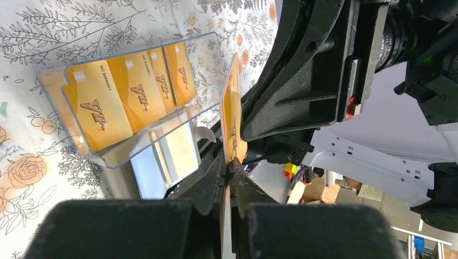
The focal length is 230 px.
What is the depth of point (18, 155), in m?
0.201
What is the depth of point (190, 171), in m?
0.370
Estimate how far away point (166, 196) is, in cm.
35.1
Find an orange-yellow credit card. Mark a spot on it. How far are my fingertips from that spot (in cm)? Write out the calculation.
Where the fingertips would meet: pixel (226, 161), depth ≈ 14.9 cm
Orange-yellow credit card: pixel (91, 93), depth ≈ 22.6 cm
Ahead = object depth − fingertip depth = 22.6 − 14.9 = 7.7 cm
Right of the fingertips ≈ -13.4 cm
Down from the fingertips ≈ -5.7 cm
Straight-line distance = √(ahead² + right² + down²) = √(7.7² + (-13.4)² + (-5.7)²) = 16.5 cm
